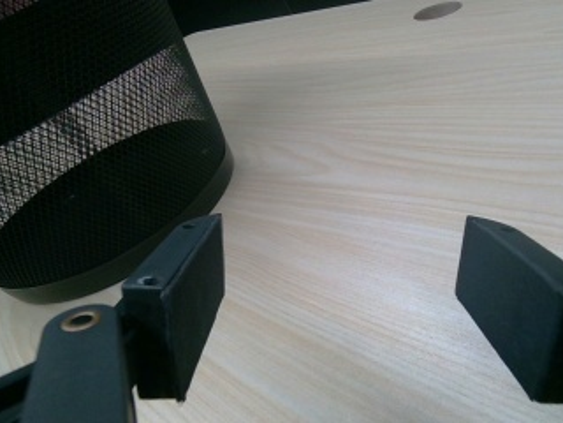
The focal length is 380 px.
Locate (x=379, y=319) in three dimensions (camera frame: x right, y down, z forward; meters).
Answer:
(0.040, 0.044, 0.153)

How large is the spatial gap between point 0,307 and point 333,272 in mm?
229

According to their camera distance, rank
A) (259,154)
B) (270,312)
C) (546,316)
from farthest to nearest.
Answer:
(259,154) > (270,312) > (546,316)

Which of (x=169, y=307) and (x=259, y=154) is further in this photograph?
(x=259, y=154)

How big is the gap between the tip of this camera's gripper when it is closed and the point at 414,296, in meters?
0.065

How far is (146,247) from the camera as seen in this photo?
23.4 centimetres

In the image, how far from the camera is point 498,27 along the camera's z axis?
31.7 centimetres

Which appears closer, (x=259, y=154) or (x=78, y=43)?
(x=78, y=43)

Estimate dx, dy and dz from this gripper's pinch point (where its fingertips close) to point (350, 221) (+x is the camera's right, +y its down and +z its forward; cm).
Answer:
(2.2, -0.1, 9.1)

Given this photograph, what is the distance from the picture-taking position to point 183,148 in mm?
236

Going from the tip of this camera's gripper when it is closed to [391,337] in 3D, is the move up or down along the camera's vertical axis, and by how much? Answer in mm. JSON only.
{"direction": "down", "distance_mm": 42}

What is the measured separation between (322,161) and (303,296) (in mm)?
110

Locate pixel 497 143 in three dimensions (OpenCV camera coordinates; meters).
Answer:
(0.121, -0.038, 0.207)

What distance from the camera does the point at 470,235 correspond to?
9.3cm

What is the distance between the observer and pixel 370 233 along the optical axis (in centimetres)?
19.1

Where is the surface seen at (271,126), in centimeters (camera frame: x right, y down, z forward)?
(-0.8, -7.2, 32.6)

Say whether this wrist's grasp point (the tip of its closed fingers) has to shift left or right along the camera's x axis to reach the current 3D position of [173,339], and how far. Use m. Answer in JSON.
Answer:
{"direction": "left", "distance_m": 0.035}

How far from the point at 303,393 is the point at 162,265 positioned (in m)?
0.094

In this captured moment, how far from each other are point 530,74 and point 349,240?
6.99 inches

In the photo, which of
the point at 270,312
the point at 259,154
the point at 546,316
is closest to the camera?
the point at 546,316

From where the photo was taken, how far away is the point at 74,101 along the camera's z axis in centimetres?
18.7

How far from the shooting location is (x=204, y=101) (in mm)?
259

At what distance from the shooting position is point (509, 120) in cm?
21.7

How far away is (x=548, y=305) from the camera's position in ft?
0.215

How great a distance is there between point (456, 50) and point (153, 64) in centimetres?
24.5

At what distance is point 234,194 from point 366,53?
0.215 meters

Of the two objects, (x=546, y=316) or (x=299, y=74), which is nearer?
(x=546, y=316)
